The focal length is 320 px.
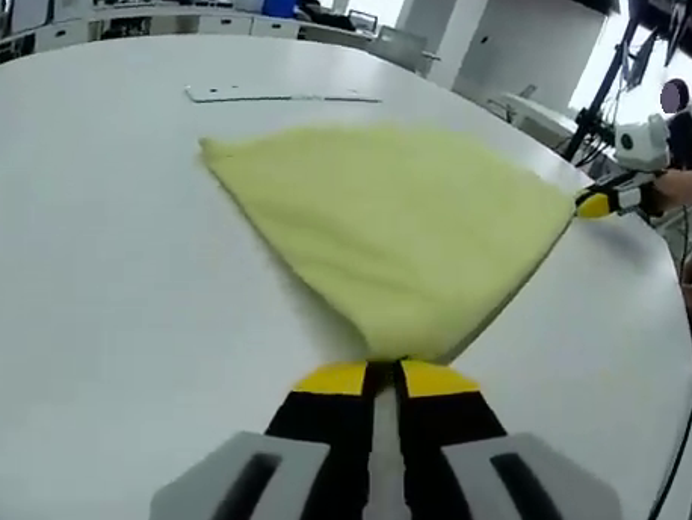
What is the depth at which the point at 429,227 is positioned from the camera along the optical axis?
0.723ft

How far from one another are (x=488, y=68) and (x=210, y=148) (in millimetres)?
5168

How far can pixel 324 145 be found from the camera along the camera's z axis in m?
0.261

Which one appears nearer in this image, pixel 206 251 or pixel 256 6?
pixel 206 251

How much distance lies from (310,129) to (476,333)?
0.233 meters

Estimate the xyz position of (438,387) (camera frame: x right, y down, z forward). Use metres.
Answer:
(0.029, 0.042, 0.095)

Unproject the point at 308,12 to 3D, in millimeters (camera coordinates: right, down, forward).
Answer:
(-373, -2020, 2054)

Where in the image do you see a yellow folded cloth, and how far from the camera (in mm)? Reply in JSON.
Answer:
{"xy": [390, 227], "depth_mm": 205}

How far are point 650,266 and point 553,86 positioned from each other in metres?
4.583

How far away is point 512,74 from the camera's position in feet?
12.025

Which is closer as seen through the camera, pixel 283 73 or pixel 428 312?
pixel 428 312

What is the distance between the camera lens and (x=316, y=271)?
0.513 ft

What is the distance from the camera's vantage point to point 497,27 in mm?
3501

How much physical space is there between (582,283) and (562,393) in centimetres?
13.2

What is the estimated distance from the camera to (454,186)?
0.266 metres

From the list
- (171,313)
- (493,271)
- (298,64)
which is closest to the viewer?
(171,313)

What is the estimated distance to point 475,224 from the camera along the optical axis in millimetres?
236

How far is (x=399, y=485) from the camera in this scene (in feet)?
0.304

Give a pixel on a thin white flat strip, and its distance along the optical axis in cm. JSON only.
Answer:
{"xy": [283, 95], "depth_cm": 35.3}

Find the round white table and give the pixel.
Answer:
(64,295)
